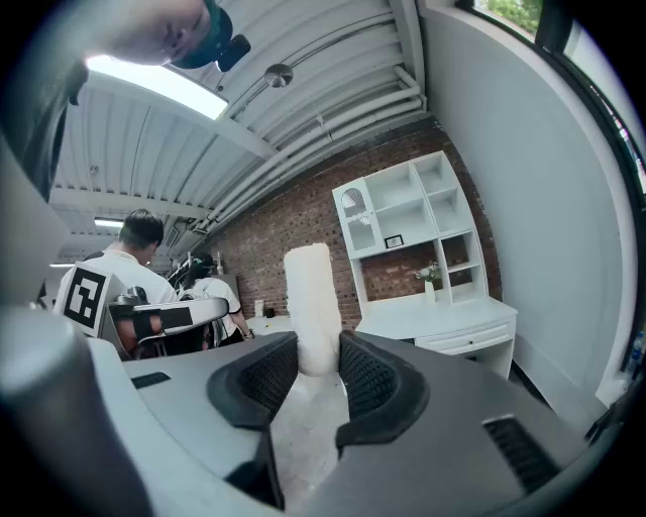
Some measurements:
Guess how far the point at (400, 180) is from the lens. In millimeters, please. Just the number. 1255
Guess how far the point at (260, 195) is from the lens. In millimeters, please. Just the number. 2214
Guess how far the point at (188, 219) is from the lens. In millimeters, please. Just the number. 2743
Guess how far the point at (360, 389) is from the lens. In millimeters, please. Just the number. 71
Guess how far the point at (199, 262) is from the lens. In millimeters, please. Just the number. 1010
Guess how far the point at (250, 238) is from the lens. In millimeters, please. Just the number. 2330
